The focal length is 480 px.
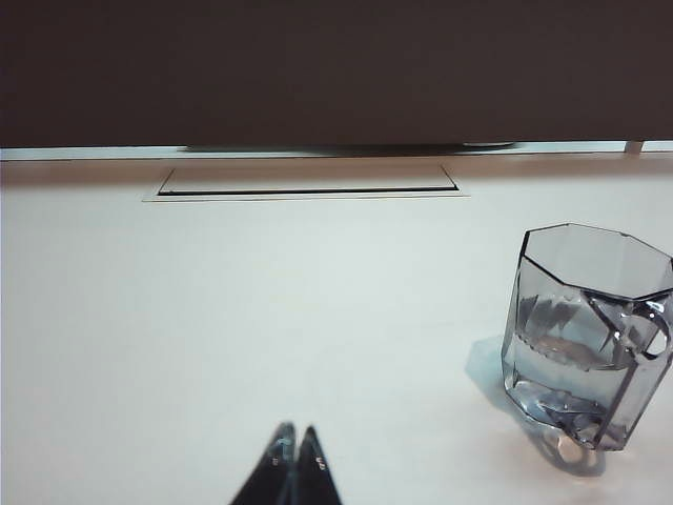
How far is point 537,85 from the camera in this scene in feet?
2.180

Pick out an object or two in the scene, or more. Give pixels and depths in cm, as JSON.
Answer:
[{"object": "mug", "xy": [588, 335], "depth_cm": 23.3}, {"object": "rectangular cover plate", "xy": [310, 179], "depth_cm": 63.8}]

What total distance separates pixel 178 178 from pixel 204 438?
437mm

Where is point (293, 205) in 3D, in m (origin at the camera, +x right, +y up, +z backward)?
(-0.061, 0.057, -0.565)

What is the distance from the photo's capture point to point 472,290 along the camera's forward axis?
413 mm

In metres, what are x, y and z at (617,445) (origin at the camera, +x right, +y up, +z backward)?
(0.140, -0.099, -0.247)

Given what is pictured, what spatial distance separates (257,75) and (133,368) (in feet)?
1.448

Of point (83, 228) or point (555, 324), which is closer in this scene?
point (555, 324)

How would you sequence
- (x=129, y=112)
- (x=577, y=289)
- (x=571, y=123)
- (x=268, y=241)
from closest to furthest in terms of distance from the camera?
(x=577, y=289), (x=268, y=241), (x=129, y=112), (x=571, y=123)

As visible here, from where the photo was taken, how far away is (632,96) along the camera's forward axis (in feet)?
2.235

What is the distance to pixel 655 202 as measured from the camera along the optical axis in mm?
579

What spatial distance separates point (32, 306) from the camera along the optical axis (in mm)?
390

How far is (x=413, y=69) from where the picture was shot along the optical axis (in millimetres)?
643

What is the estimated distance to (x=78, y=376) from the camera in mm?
322

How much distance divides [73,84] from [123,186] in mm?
156

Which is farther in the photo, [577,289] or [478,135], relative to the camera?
[478,135]

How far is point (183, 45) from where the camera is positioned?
0.609 meters

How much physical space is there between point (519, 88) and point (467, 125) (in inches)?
3.28
